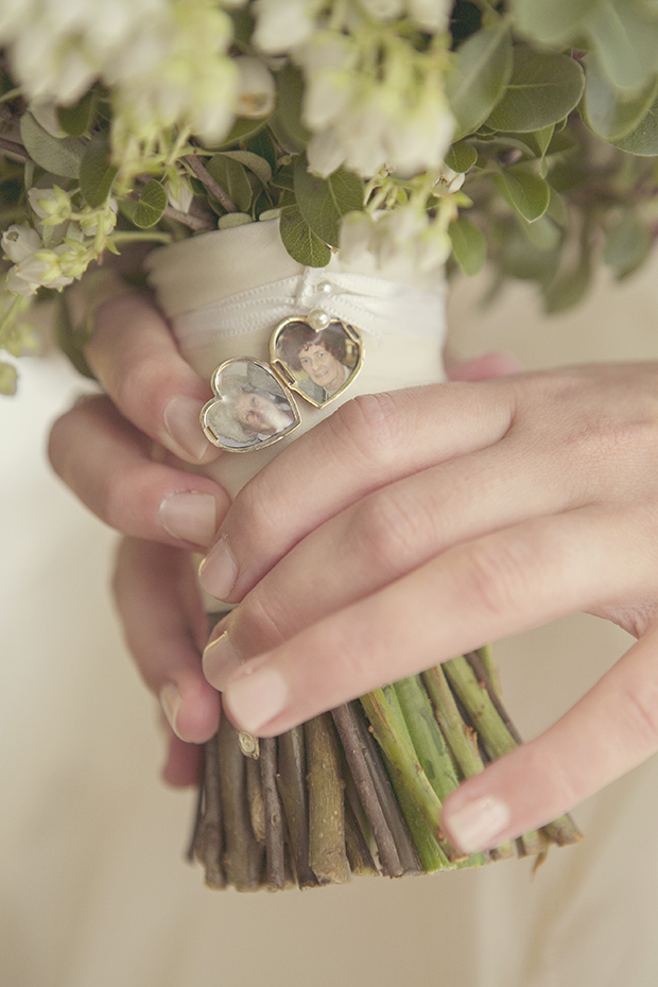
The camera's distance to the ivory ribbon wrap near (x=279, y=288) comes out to 19 centimeters.
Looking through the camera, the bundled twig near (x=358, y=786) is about 19 centimeters away.
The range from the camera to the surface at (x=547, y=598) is 16 centimeters.
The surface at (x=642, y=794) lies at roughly 24 centimeters from the camera.
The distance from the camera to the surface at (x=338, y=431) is 18 centimeters.
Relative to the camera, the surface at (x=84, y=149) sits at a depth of 17 centimeters.
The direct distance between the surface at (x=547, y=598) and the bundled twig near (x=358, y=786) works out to 6 centimeters.
